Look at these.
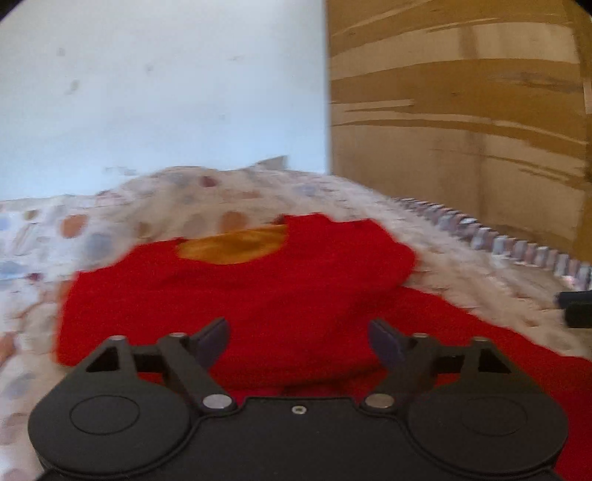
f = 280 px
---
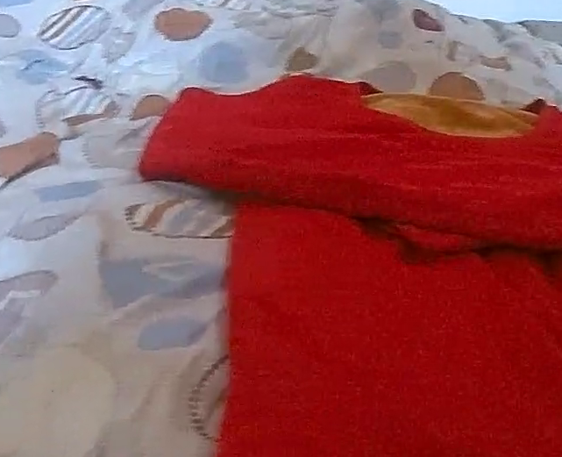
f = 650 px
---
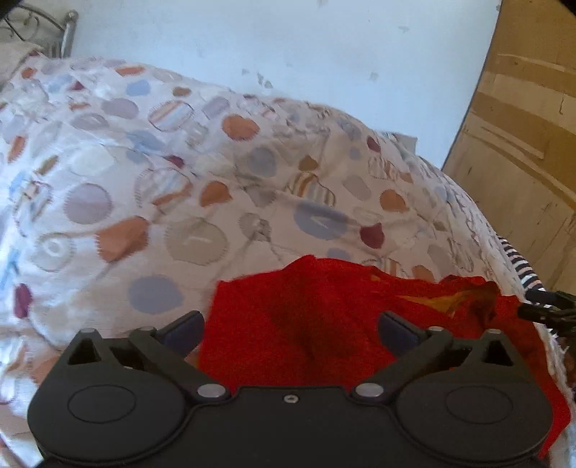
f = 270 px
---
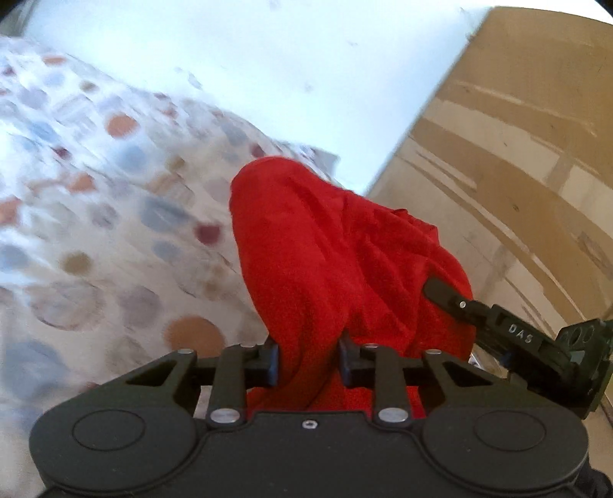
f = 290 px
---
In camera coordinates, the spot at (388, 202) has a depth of 138.0 cm.
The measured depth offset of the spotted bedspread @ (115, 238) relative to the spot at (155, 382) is 20.9 cm.
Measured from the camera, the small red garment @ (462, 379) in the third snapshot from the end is 25.4 cm away.
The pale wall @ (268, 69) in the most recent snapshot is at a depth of 105.4 cm.
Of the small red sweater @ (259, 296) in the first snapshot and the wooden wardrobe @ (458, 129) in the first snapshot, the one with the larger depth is the wooden wardrobe.
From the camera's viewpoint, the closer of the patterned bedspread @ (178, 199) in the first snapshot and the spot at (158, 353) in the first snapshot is the spot at (158, 353) in the first snapshot.
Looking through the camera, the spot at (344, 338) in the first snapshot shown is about 19.5 cm away.
